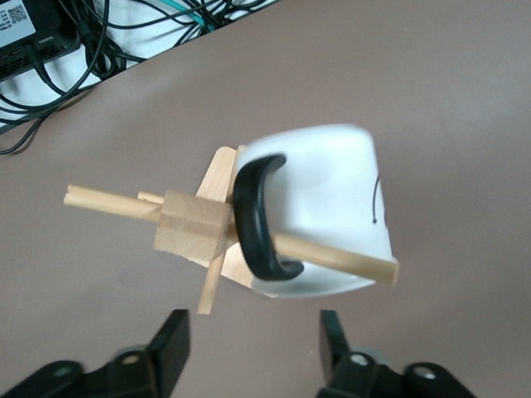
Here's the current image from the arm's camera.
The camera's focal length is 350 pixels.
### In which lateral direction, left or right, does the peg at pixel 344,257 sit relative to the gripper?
right

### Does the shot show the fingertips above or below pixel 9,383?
above

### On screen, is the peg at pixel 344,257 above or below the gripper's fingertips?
above

